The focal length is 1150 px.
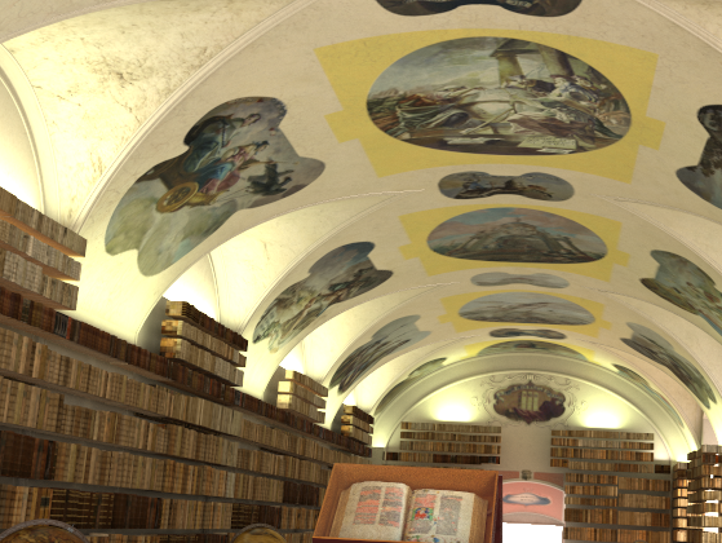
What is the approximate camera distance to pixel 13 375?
1358 cm

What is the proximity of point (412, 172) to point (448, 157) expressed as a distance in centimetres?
88

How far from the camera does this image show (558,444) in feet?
123

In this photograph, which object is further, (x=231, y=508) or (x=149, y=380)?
(x=231, y=508)

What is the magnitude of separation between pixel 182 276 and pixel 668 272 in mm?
9641

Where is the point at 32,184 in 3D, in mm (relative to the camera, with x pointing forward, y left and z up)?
(14795, 4097, 1097)

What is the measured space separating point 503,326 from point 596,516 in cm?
755

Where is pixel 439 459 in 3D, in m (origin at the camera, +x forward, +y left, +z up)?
(38.12, -2.63, -6.26)

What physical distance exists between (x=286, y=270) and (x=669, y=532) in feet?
65.8

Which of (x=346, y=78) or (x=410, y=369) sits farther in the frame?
(x=410, y=369)

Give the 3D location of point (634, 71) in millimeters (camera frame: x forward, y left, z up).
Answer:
(14236, -3460, 2528)

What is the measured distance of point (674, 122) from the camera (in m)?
15.3

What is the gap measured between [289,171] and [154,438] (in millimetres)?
4521

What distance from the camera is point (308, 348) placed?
30059 mm

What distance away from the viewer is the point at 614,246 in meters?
22.8

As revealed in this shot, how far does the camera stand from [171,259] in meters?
18.0

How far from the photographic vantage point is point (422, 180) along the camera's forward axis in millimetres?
19892

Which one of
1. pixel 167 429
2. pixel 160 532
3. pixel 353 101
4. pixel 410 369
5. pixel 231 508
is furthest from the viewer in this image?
pixel 410 369

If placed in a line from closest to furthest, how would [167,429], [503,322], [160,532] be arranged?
[167,429]
[160,532]
[503,322]

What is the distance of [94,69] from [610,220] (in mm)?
10701

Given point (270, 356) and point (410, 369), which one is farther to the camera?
point (410, 369)

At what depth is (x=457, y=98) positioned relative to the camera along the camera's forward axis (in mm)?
16273

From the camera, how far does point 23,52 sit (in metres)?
13.6
